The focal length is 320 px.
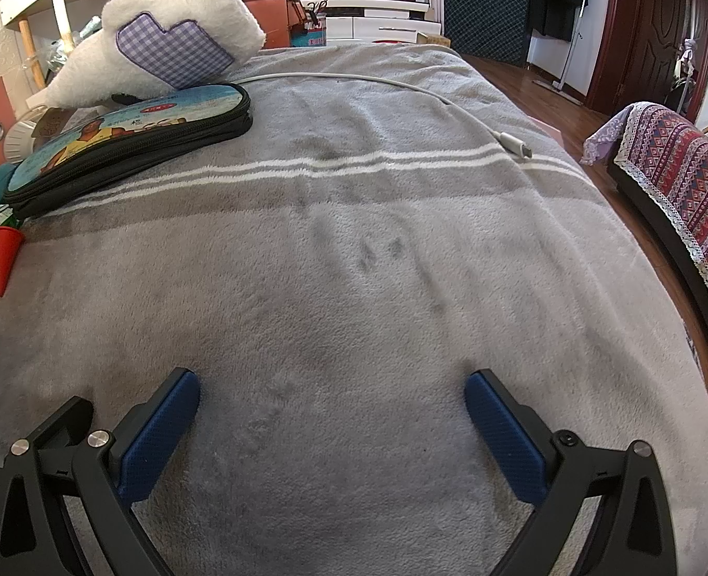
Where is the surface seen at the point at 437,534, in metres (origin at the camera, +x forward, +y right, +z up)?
(0.102, 0.037, -0.102)

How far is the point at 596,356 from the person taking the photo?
0.485ft

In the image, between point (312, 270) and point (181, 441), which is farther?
point (312, 270)

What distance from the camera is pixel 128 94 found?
298mm

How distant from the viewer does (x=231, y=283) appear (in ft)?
0.56

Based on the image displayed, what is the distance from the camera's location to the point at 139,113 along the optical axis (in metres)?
0.28

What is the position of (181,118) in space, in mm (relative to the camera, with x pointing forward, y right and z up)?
(265, -176, 176)

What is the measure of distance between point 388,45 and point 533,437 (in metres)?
0.65

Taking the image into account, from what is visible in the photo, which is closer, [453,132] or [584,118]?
[453,132]

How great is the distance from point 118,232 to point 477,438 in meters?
0.27

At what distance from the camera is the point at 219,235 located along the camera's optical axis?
19.4cm

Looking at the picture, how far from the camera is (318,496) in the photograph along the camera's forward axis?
0.368ft

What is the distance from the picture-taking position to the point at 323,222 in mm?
201

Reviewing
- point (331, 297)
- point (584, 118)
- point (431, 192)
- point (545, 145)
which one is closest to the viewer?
point (331, 297)

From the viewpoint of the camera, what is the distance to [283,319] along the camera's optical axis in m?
0.16

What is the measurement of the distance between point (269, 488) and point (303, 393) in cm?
4.6

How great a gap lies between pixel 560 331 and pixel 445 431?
9.2cm

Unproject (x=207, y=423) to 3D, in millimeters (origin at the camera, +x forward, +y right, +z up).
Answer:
(127, -66, -62)

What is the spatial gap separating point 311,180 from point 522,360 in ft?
0.61

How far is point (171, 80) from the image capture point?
0.30 meters

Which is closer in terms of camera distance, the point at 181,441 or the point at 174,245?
the point at 181,441

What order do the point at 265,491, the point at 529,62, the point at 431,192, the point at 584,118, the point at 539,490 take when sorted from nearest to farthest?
the point at 539,490, the point at 265,491, the point at 431,192, the point at 584,118, the point at 529,62

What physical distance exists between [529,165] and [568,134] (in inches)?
110.45
